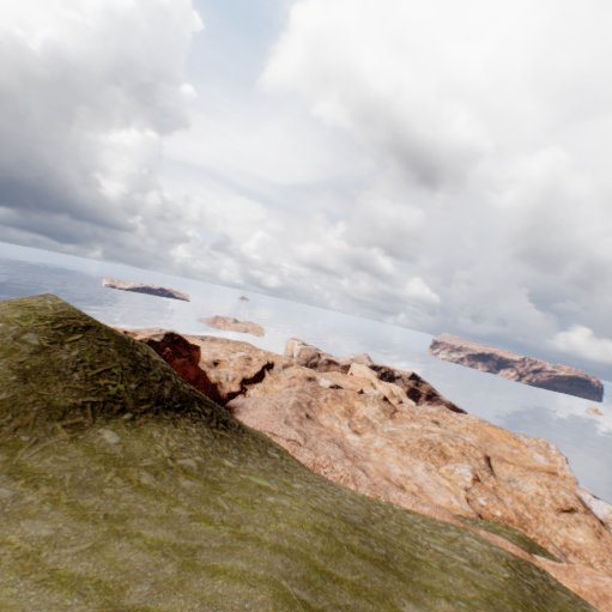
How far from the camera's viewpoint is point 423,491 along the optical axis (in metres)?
33.6

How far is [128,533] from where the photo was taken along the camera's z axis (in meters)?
12.8

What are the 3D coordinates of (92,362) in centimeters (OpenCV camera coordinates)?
(-1234, 340, 2259)

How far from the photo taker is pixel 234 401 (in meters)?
53.4

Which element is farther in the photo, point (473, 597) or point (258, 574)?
point (473, 597)

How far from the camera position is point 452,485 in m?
36.2

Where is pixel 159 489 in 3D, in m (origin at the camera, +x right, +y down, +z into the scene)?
(-6.31, 8.04, 16.81)

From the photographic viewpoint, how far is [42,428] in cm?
1740

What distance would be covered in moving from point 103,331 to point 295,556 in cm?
1866

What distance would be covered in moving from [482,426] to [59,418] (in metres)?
56.2

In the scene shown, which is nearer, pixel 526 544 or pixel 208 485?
pixel 208 485

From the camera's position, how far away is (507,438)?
182 ft

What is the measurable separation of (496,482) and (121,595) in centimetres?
3915

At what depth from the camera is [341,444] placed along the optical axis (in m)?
38.3

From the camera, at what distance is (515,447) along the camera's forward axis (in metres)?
53.5

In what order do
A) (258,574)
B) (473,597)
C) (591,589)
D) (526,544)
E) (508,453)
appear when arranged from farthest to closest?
(508,453)
(526,544)
(591,589)
(473,597)
(258,574)

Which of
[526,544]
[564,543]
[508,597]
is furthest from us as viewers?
[564,543]

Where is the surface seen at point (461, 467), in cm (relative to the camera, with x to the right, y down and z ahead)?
(1577, 1656, 3833)

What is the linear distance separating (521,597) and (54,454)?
21.9 m

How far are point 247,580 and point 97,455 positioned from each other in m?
9.93

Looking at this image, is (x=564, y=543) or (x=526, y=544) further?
(x=564, y=543)

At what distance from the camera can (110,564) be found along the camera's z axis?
35.6ft

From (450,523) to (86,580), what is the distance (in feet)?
82.0
